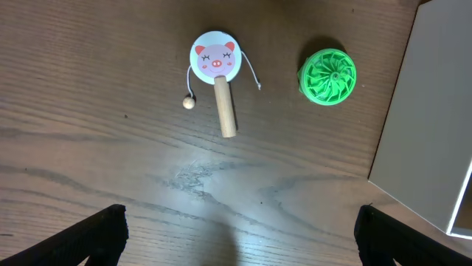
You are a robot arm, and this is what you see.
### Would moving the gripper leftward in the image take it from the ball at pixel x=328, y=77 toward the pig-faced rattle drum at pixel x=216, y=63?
yes

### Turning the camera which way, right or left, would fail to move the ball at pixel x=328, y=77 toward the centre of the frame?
left

